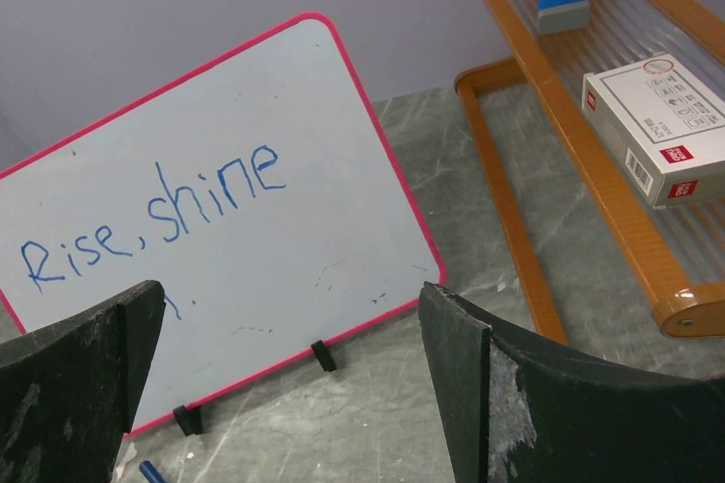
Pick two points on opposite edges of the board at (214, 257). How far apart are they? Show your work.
Physical span ≈ 29.6 cm
Edges: (132, 102), (274, 369)
Span in the image = √((274 − 132)² + (369 − 102)²) = 302 px
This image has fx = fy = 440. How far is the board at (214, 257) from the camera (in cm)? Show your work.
Depth = focal length × physical span ÷ span in the image = 440 × 29.6 ÷ 302 = 43.1 cm
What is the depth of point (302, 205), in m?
0.424
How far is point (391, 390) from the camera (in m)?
0.419
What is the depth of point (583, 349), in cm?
37.7
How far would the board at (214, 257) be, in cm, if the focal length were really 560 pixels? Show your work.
Depth = focal length × physical span ÷ span in the image = 560 × 29.6 ÷ 302 = 54.9 cm
